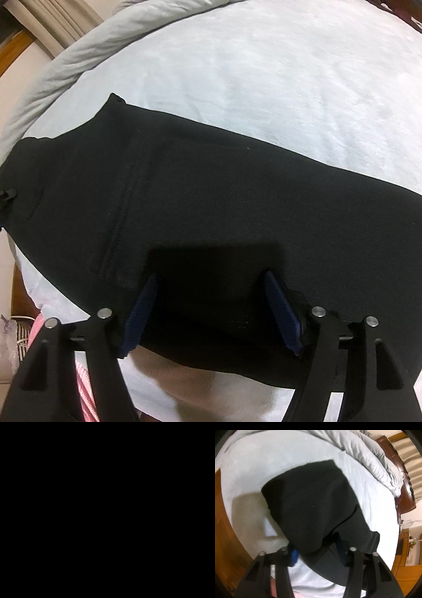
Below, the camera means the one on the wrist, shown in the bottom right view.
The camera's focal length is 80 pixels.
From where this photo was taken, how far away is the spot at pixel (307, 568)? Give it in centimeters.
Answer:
11.9 centimeters
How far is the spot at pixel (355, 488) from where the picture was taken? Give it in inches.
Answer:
9.3 inches
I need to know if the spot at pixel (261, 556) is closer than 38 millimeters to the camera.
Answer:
no
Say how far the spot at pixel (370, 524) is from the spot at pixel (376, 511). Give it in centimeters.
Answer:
12.8 centimeters
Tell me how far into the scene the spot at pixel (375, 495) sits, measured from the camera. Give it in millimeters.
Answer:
355 millimeters
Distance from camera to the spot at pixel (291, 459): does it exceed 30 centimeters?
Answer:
no
